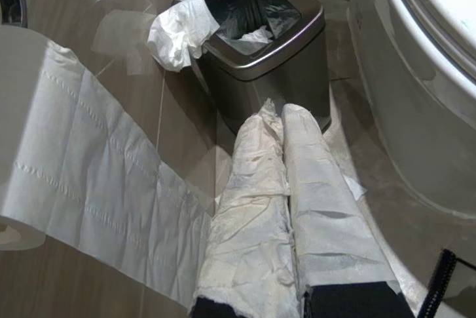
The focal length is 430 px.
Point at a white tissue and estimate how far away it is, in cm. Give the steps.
Pixel: (186, 25)
Opposite edges: (152, 54), (211, 15)
Span in pixels = √((211 − 152)² + (54 − 15)²) = 71 px
Physical span ≈ 10.4 cm
Depth = focal length × physical span / span in pixels = 430 × 10.4 / 71 = 63.0 cm
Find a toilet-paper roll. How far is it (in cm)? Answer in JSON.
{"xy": [37, 164], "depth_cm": 20.3}
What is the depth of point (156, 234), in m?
0.326
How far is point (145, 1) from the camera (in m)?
0.621
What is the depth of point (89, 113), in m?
0.252
